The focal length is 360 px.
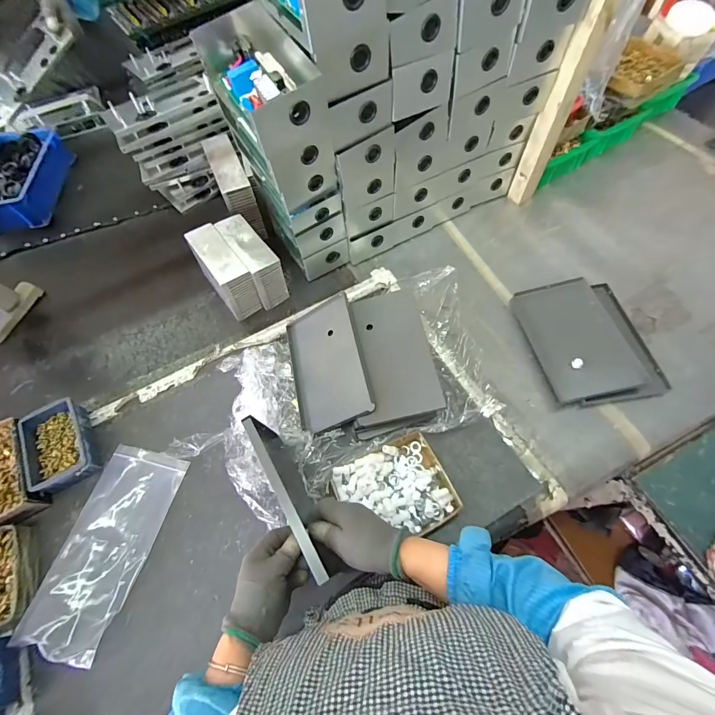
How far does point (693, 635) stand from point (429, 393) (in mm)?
895

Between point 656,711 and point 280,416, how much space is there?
569mm

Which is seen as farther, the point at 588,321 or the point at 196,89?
the point at 196,89

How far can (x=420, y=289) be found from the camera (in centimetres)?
78.4

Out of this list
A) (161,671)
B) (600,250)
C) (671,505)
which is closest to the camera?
(161,671)

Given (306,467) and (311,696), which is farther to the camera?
(306,467)

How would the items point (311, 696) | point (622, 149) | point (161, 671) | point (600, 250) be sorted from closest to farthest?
1. point (311, 696)
2. point (161, 671)
3. point (600, 250)
4. point (622, 149)

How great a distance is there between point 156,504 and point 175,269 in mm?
544

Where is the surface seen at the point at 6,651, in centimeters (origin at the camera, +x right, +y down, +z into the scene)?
(-51.8, 43.4, 52.4)

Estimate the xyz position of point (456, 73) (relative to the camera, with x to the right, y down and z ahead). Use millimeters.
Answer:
(157, -451, 591)

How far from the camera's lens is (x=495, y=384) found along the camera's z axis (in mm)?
686

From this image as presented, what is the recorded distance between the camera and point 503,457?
603 millimetres

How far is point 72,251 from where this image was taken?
93.1 cm

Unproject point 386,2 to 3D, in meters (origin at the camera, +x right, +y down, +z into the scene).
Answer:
(0.036, -0.442, 0.465)

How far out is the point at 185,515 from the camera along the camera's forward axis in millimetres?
607

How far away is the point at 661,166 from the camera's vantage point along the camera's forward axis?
0.954 meters

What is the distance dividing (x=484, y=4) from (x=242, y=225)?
53.1 cm

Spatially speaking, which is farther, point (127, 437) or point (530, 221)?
point (530, 221)

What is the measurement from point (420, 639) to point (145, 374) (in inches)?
27.50

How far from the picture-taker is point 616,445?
62.1 cm

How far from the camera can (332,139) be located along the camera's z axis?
561mm

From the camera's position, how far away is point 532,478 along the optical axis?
0.578 meters

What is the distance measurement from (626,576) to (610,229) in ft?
2.720
